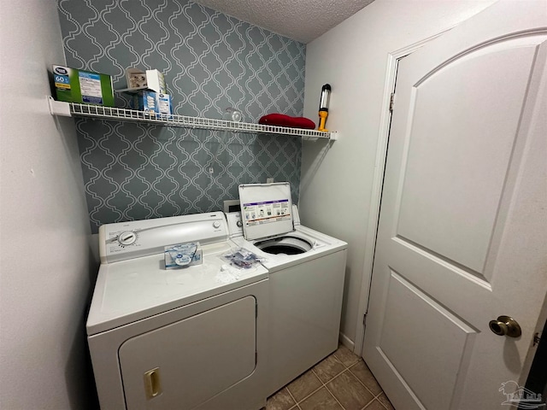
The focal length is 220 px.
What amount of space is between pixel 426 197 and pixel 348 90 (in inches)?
39.2

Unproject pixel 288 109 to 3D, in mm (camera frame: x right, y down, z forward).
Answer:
(137, -874, 2059)

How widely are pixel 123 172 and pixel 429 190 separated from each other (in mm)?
1792

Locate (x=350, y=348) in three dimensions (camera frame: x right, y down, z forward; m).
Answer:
(0.64, 1.20, 1.87)

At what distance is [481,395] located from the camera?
0.93m

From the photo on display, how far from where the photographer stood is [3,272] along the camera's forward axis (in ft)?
1.71

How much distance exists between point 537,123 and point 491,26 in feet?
1.39

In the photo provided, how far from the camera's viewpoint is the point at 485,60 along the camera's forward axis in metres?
0.88

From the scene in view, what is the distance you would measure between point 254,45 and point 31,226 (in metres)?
1.82

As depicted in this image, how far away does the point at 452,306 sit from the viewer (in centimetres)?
103

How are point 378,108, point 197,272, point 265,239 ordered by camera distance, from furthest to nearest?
point 265,239
point 378,108
point 197,272

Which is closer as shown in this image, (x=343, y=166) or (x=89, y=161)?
(x=89, y=161)

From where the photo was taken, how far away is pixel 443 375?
1083mm

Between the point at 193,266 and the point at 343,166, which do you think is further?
the point at 343,166

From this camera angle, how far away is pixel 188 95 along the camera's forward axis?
5.15 feet

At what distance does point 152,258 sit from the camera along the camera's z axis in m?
1.32

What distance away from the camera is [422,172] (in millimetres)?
1171

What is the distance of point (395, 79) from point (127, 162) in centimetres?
175

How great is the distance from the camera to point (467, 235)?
0.96 meters

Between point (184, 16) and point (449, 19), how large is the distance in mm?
1531

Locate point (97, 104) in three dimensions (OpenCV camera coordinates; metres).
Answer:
(-0.84, -0.48, 1.08)

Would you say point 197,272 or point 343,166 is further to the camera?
point 343,166

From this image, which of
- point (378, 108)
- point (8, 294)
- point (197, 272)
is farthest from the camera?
point (378, 108)
